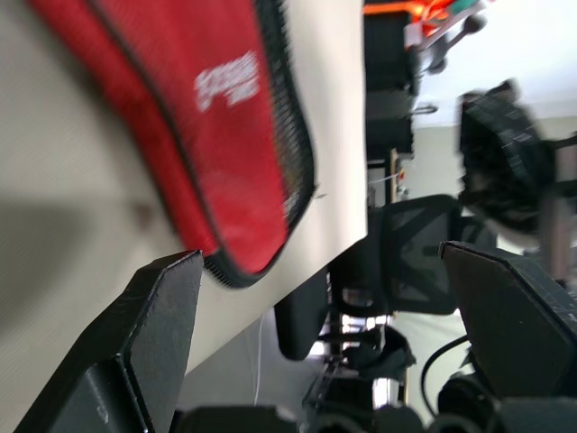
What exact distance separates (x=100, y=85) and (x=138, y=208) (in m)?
0.039

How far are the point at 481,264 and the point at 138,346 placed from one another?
7.8 cm

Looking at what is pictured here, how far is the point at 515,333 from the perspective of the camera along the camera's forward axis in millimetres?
72

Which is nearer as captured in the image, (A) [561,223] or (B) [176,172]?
(B) [176,172]

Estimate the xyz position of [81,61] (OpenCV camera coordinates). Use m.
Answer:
(-0.057, -0.043, 0.097)

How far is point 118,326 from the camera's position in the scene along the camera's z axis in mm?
63

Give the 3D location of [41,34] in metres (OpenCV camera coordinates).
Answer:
(-0.062, -0.046, 0.088)

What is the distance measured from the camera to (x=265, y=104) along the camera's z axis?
0.176 meters

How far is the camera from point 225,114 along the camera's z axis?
0.471 feet

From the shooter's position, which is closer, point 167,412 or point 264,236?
point 167,412

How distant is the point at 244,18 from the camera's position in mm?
156

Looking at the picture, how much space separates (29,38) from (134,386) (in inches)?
3.35

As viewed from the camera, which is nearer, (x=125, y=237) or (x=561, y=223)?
(x=125, y=237)

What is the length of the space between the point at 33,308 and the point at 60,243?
1.7cm

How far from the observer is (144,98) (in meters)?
0.104

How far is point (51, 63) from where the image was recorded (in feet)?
0.296

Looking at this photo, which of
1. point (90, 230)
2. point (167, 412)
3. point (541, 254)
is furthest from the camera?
point (541, 254)

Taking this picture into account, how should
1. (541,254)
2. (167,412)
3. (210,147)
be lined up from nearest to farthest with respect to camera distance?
1. (167,412)
2. (210,147)
3. (541,254)

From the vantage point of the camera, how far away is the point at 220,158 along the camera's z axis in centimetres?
14.0

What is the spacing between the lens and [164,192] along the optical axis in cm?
12.5

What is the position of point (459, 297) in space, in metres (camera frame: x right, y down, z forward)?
(0.048, 0.022, 0.099)

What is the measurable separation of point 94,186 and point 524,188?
18.4 cm

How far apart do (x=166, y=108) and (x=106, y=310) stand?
6.7 centimetres
